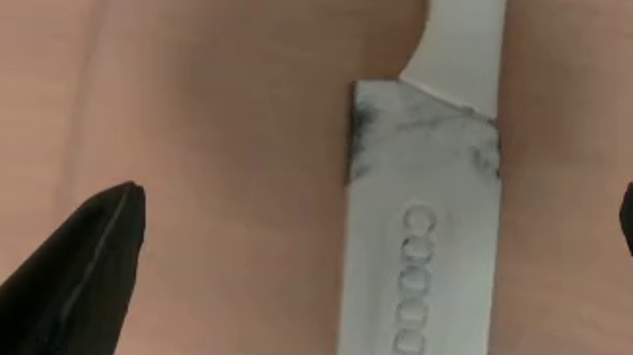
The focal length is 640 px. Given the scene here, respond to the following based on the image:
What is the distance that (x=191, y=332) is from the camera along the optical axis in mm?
210

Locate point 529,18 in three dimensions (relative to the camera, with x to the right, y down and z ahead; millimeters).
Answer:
(75, -56, 223)

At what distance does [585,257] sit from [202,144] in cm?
13.6

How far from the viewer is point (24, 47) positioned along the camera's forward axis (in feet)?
0.749

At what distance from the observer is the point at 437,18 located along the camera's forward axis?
21.0 centimetres

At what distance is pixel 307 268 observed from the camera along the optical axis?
0.212 metres

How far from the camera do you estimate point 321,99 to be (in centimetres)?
22.1

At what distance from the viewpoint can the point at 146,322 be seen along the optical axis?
21.1cm

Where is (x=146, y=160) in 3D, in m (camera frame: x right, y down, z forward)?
(-0.058, -0.006, 0.220)

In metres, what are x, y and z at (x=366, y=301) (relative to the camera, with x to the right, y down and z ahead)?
(0.016, 0.040, 0.201)

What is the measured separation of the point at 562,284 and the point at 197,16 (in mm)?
157

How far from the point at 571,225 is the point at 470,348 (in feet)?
0.185

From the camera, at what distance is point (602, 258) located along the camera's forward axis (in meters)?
0.210

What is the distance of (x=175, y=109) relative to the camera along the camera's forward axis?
8.76 inches

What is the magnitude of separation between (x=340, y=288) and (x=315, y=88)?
0.228ft

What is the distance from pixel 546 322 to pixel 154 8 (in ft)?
0.571

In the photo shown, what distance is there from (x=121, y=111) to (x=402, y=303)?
0.116 metres

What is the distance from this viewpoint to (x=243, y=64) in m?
0.224
